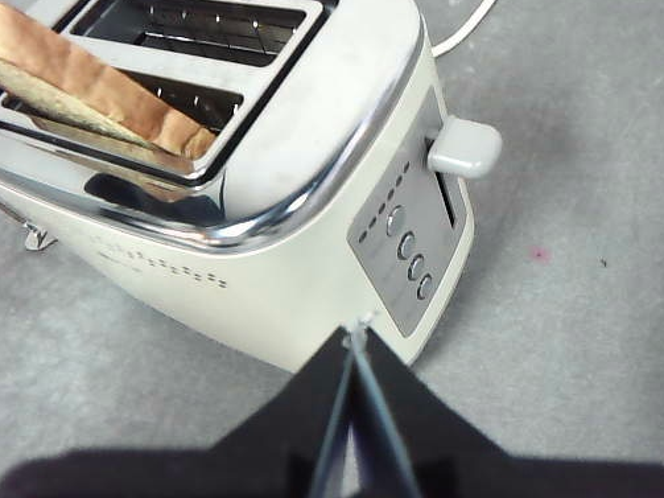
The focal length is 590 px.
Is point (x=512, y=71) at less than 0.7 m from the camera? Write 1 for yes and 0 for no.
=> 1
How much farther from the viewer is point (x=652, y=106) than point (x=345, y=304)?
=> 0.129 m
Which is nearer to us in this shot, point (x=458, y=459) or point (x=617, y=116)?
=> Point (x=458, y=459)
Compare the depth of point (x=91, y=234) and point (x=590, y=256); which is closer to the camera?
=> Point (x=91, y=234)
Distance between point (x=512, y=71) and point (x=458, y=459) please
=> 0.429 m
